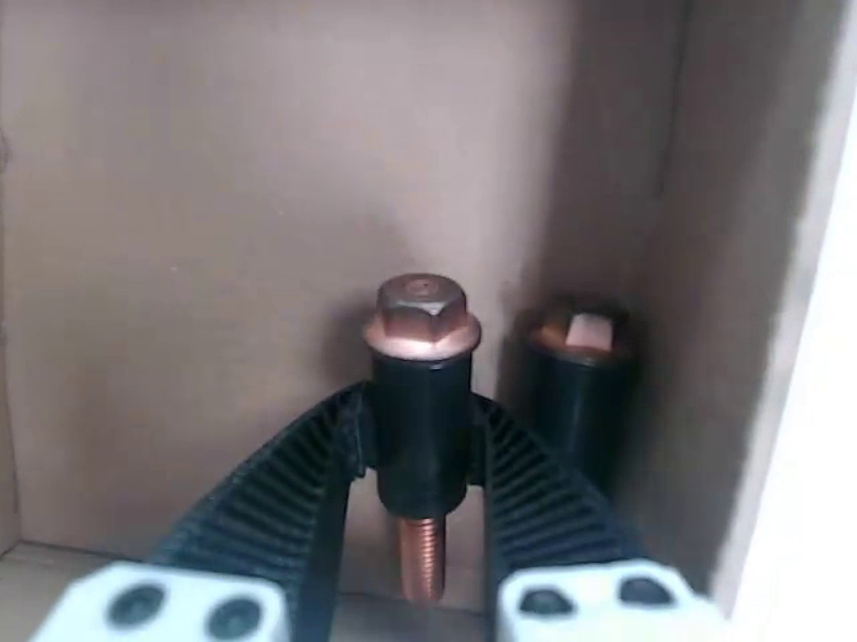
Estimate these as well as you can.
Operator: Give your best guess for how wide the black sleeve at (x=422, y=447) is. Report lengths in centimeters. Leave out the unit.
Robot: 2.0
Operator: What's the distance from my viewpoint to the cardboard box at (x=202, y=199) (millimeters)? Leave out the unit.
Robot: 132
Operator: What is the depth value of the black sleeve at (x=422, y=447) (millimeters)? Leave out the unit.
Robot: 120
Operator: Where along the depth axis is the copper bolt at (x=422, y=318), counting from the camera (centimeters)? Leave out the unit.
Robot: 10.8
